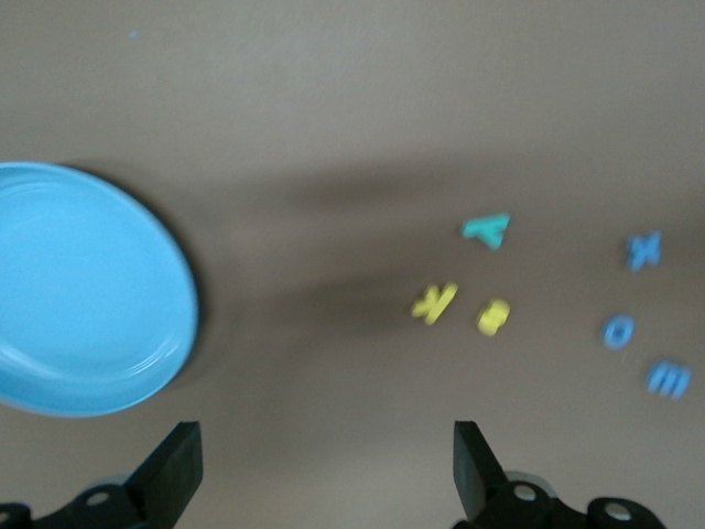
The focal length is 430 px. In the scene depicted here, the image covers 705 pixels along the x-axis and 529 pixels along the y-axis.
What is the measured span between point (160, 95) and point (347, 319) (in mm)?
214

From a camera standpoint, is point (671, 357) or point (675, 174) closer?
point (675, 174)

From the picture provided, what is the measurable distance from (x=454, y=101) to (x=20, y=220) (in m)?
0.323

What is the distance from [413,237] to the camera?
0.335 meters

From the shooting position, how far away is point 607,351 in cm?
38.1

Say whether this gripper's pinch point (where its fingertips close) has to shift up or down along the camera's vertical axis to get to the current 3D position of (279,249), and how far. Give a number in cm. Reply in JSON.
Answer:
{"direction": "up", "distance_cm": 7.8}

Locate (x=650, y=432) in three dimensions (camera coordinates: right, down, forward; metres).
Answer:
(0.289, 0.160, 0.414)

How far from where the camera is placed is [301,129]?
0.995 feet

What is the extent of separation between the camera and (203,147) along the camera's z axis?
303 millimetres

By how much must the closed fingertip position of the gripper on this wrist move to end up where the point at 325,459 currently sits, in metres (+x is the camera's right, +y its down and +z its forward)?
(-0.018, 0.116, 0.235)

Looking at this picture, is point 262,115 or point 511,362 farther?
point 511,362

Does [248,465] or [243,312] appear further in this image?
[248,465]

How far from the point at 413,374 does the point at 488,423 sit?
0.093 m

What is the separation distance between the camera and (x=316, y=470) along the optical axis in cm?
40.3

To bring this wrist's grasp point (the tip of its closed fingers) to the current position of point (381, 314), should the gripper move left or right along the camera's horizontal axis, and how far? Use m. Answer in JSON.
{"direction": "right", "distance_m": 0.032}

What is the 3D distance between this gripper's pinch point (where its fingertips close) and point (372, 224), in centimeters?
19.3

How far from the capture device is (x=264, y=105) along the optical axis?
0.972ft

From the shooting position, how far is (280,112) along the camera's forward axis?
299 mm

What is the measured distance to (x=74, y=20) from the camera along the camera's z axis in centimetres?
27.3

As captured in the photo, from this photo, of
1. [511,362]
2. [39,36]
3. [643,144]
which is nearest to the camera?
[39,36]

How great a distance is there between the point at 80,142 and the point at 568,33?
349mm

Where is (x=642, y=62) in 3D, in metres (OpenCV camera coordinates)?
(0.205, -0.148, 0.303)

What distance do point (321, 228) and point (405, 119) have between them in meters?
0.101

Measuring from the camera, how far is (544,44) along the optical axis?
0.295 metres

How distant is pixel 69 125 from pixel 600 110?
0.379 meters

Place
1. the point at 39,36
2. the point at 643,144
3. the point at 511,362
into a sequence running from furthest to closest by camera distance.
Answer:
the point at 511,362, the point at 643,144, the point at 39,36

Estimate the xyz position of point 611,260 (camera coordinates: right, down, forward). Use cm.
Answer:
(21.3, -0.7, 35.2)
